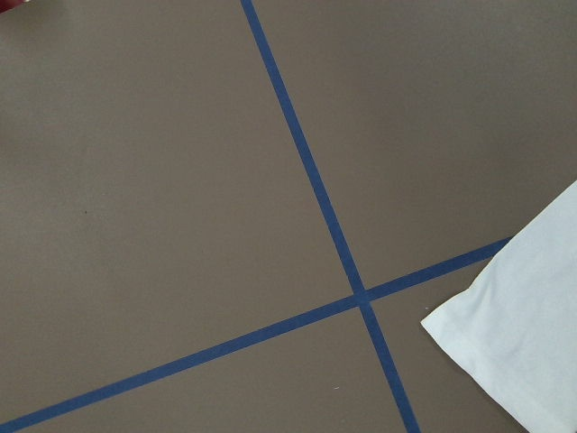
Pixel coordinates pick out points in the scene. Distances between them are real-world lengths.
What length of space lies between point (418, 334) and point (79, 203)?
32.4 cm

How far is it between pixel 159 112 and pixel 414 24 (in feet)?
0.820

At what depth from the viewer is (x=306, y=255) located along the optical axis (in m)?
0.361

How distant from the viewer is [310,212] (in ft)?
1.201

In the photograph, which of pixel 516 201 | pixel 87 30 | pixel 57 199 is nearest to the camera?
pixel 516 201

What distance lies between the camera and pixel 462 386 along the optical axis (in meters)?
0.331

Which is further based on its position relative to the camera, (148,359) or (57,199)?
(57,199)

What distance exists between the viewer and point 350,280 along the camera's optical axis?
35.3 cm

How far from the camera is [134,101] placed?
1.321 feet

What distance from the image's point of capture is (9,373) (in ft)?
1.228

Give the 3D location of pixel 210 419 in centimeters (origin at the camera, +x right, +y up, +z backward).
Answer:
(-6.5, -16.7, -34.9)

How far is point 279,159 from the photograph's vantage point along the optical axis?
377 mm

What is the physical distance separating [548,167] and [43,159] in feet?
1.499

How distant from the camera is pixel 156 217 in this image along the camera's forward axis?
38.1 cm

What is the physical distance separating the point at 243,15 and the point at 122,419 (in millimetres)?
383

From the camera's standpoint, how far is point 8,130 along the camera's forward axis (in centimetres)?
41.4

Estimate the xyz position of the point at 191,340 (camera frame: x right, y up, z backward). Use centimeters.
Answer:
(-8.4, -10.4, -36.0)

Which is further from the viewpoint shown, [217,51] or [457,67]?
[217,51]

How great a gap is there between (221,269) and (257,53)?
0.204 meters

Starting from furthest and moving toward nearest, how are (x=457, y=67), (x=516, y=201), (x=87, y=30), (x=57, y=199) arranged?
(x=87, y=30), (x=57, y=199), (x=457, y=67), (x=516, y=201)

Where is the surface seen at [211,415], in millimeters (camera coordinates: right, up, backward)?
(-65, -164, -349)

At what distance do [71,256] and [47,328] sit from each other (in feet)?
0.221

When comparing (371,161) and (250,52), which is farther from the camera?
(250,52)
